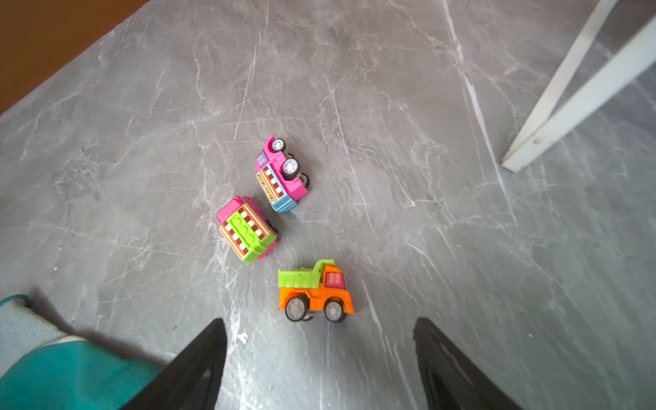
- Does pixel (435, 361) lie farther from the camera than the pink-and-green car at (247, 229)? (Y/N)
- N
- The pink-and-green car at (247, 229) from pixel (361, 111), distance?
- 141 mm
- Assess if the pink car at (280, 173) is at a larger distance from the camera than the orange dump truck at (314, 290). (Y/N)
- Y
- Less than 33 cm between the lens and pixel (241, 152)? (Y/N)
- Y
